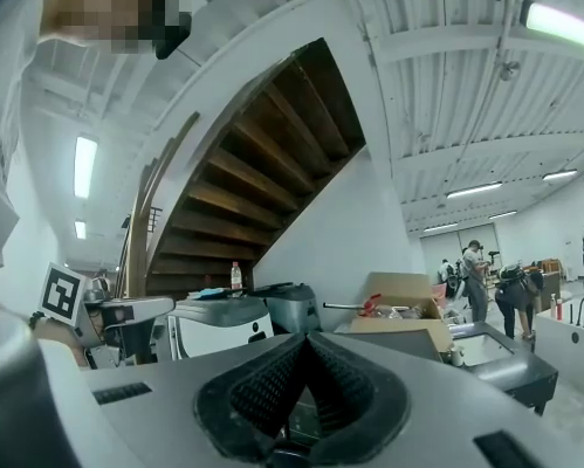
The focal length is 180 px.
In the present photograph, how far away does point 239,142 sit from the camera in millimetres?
1152

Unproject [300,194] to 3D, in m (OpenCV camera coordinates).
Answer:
(0.088, -0.438, 1.952)

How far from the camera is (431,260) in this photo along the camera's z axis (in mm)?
4270

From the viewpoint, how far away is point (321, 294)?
1779 millimetres

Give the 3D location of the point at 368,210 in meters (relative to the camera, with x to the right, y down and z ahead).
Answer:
(0.780, -0.256, 1.721)

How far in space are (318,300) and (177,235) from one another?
1.495m

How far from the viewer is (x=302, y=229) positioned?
6.518ft

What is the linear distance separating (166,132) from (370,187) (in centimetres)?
194.4

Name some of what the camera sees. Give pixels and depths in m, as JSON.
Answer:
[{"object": "wooden stair underside", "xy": [270, 170], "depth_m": 1.486}]

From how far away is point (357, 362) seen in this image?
6.5 centimetres

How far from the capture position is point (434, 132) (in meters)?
1.580

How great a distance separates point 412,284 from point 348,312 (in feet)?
2.190

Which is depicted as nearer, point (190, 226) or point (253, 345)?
point (253, 345)

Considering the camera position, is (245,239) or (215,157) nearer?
(215,157)

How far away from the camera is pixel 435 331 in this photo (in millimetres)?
633

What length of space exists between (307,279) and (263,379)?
1874mm

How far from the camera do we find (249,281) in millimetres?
2270

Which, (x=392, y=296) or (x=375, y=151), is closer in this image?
(x=392, y=296)
